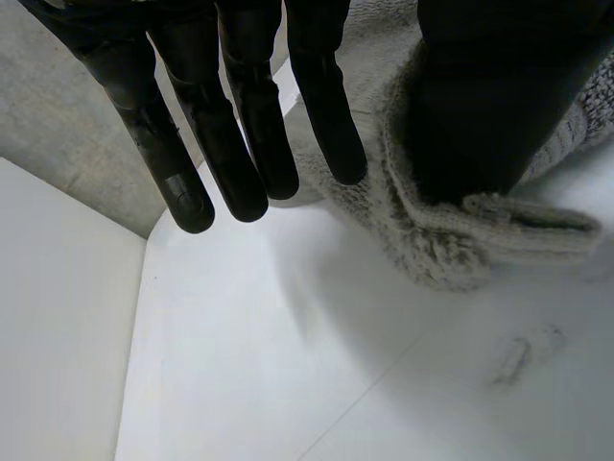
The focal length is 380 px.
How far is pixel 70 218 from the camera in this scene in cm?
52.5

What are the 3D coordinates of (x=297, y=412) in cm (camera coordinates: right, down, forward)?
(-0.4, 8.0, 16.7)

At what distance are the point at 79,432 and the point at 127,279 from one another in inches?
9.51

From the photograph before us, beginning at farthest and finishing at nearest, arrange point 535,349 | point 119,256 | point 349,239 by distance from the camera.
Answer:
point 119,256
point 349,239
point 535,349

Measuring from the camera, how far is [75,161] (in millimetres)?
575

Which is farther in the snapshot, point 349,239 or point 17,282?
point 17,282

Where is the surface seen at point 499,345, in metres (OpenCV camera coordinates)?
(0.061, 0.036, 0.119)

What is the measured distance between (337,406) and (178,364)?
0.18 meters

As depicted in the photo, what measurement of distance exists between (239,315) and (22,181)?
45.3cm

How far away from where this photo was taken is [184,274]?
0.39m

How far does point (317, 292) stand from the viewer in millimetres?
206

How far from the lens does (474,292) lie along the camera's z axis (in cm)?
13.5

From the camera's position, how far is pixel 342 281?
0.638ft

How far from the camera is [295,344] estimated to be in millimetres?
195

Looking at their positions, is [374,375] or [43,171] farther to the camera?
[43,171]

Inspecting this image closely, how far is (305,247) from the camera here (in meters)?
0.24

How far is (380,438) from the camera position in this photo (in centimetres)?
13.1

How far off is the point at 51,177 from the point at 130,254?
0.585 ft

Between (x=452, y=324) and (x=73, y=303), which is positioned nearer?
(x=452, y=324)

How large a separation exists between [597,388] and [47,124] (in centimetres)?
66.8

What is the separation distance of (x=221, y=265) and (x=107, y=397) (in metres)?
0.15

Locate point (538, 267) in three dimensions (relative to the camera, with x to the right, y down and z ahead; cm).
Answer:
(7.6, 1.1, 12.3)

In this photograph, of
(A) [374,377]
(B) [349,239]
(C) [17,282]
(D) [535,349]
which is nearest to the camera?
(D) [535,349]
